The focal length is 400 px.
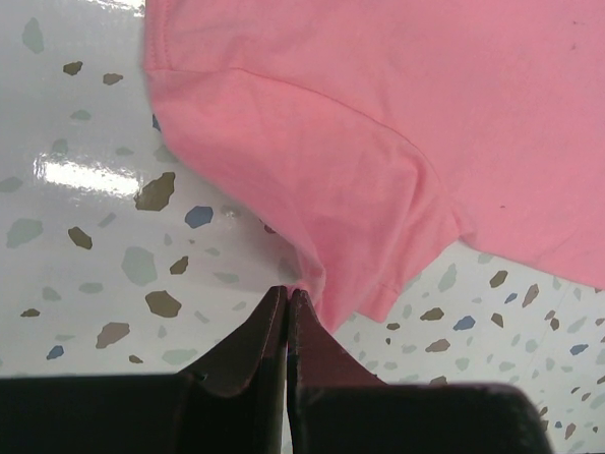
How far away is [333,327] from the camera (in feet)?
0.80

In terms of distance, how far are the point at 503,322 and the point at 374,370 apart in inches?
4.40

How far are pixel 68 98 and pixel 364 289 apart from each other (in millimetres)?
183

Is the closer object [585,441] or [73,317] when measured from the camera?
[73,317]

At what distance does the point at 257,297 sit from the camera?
0.807 ft

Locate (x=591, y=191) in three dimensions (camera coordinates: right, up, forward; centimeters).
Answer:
(21.3, 2.6, 28.5)

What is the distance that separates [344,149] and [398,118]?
0.122ft

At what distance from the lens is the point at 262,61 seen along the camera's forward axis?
7.91 inches

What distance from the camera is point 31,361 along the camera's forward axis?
224 millimetres

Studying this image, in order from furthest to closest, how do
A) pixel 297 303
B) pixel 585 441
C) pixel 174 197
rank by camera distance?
pixel 585 441 > pixel 174 197 > pixel 297 303

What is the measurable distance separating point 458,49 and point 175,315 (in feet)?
0.74

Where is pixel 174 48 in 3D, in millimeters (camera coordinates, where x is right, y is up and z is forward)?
(-61, 85, 189)

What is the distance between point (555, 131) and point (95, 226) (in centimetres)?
28.9

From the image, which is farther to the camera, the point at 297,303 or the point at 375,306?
the point at 375,306

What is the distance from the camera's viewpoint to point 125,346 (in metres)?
0.23

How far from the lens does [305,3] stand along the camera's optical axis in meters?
0.20

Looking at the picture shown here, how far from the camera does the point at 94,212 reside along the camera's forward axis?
20.6 cm

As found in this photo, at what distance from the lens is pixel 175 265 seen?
0.23 meters

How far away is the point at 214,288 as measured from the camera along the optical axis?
0.777ft

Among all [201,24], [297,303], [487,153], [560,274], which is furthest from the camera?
[560,274]

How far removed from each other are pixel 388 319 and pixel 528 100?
16.9cm

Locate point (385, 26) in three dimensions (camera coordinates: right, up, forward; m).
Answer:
(0.045, 0.107, 0.210)

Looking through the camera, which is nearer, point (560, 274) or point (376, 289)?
point (376, 289)
